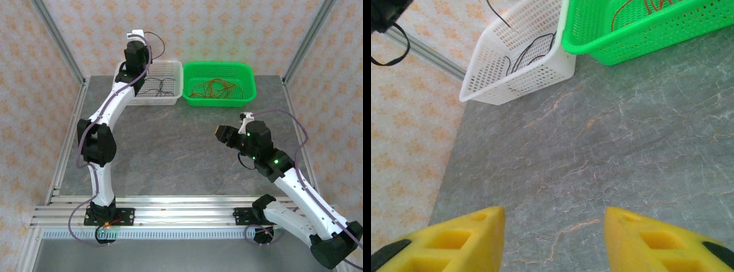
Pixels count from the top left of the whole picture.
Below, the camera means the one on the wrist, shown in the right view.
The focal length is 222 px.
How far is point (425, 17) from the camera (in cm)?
67.0
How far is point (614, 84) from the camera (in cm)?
40.6
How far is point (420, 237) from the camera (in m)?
0.066
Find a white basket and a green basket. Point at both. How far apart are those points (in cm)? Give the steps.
White basket: pixel (493, 68), depth ≈ 67.1 cm
Green basket: pixel (643, 37), depth ≈ 33.1 cm
Difference across the image ≈ 32.5 cm
Depth difference = 67.1 − 33.1 = 34.0 cm
Straight-line distance = √(difference across the image² + depth difference²) = √(32.5² + 34.0²) = 47.0 cm
